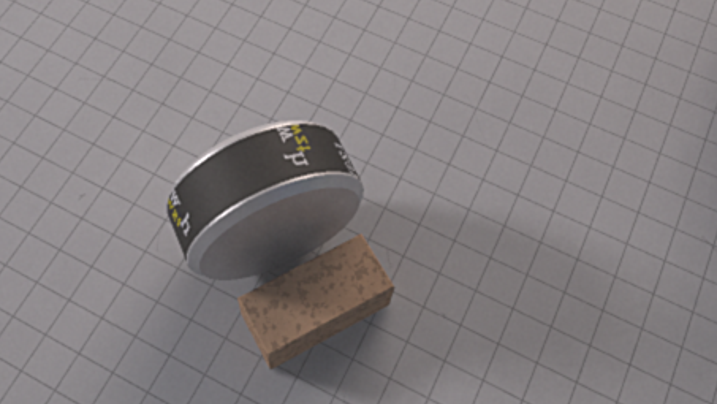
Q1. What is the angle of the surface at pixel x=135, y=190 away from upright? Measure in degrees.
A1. 90

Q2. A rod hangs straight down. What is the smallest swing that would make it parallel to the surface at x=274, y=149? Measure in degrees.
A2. 81

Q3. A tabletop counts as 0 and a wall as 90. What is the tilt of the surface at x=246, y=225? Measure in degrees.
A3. 89

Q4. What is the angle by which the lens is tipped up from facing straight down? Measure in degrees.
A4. 24

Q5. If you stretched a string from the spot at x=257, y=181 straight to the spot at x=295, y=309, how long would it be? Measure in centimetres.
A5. 6.8

